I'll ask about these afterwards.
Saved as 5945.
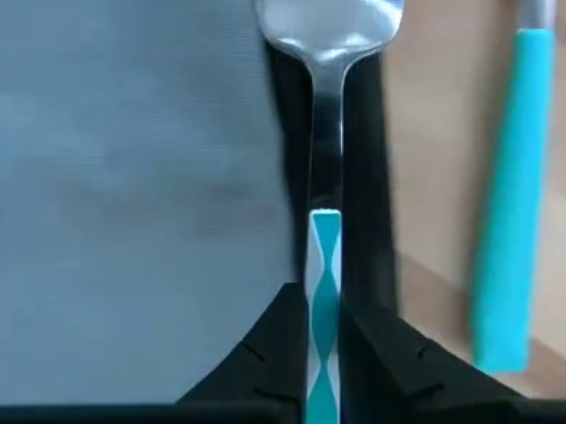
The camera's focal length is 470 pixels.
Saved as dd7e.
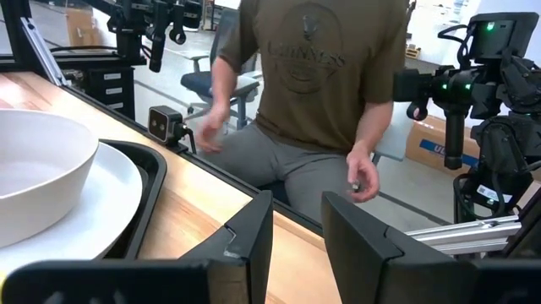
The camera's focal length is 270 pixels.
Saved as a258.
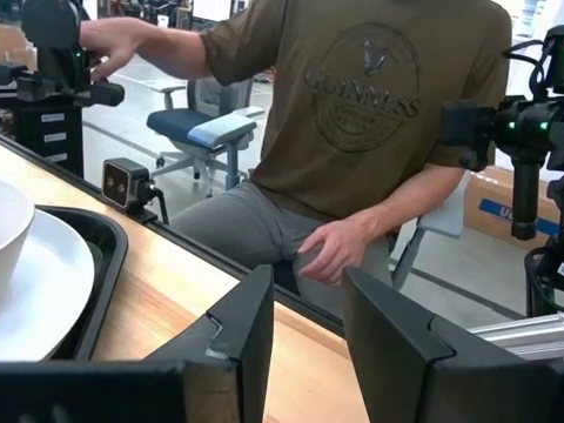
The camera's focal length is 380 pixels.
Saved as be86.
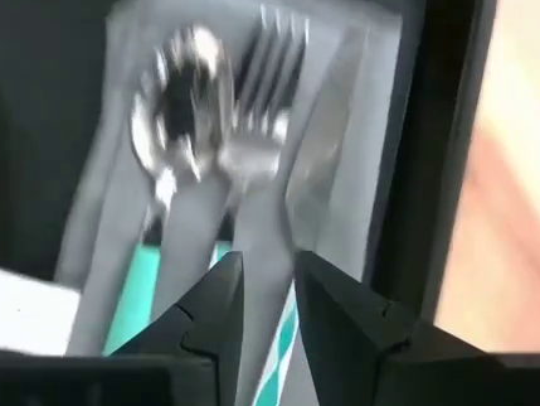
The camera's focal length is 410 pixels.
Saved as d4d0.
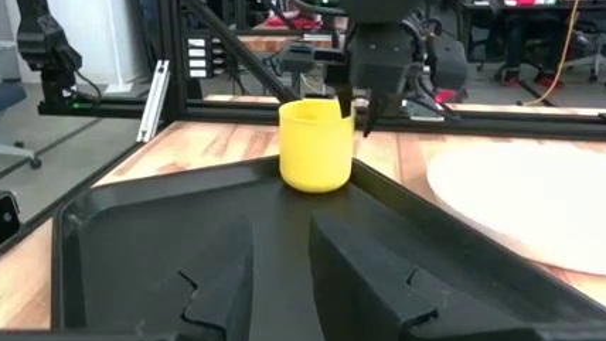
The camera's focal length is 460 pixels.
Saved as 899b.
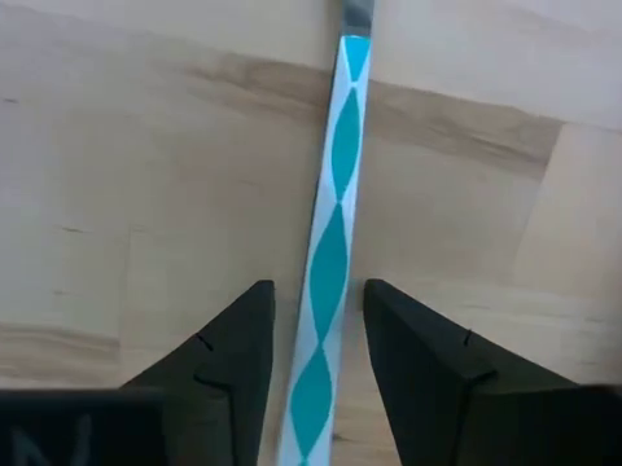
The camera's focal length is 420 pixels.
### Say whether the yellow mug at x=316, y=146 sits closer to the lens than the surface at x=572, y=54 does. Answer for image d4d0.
Yes

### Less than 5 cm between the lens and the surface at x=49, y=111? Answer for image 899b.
No

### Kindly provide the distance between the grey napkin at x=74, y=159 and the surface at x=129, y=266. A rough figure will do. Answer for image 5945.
Around 4 cm.

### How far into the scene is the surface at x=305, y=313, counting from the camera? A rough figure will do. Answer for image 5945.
Estimated at 9 cm.

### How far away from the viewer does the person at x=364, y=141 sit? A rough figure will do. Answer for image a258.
I'd estimate 60 cm.

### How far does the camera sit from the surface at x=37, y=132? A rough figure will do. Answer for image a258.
About 72 cm.

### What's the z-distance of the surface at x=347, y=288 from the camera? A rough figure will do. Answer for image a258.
10 cm.

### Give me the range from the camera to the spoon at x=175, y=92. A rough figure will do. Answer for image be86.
I'd say 16 cm.

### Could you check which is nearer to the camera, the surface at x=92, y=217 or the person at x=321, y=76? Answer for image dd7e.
That's the surface at x=92, y=217.

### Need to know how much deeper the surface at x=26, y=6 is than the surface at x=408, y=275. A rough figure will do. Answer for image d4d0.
It's 61 cm farther away.

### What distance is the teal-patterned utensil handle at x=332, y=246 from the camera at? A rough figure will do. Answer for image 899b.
It's 9 cm away.

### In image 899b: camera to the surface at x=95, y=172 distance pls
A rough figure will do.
Around 9 cm.

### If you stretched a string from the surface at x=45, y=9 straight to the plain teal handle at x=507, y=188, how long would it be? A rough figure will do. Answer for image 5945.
15 cm

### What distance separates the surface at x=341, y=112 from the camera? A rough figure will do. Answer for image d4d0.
About 51 cm from the camera.

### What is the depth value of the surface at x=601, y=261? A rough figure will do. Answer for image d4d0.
Its depth is about 43 cm.

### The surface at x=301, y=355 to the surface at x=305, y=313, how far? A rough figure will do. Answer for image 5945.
It's about 2 cm.

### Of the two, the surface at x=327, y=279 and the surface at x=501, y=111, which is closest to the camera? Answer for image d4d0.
Closer: the surface at x=327, y=279

